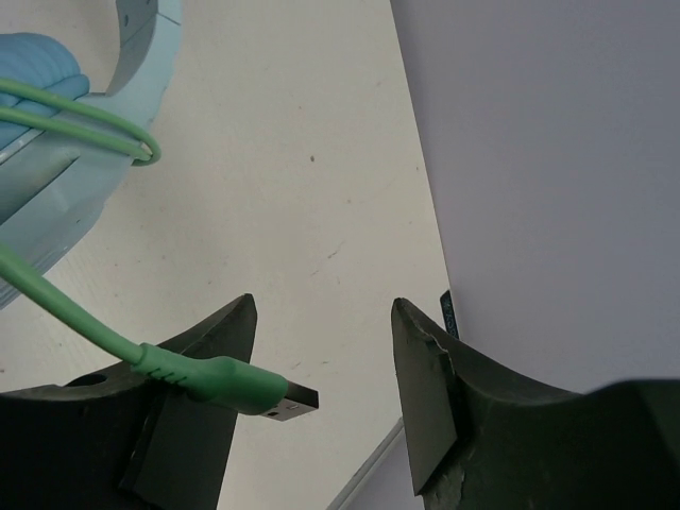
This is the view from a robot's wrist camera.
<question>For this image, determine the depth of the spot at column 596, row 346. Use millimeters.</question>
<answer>575 millimeters.</answer>
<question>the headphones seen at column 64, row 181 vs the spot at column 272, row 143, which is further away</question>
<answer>The spot at column 272, row 143.</answer>
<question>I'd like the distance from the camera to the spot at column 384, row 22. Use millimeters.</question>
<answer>544 millimeters.</answer>
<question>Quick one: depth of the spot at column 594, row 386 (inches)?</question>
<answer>23.6 inches.</answer>
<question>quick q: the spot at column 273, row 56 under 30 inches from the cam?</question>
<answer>Yes.</answer>
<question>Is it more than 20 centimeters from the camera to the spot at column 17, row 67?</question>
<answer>No.</answer>
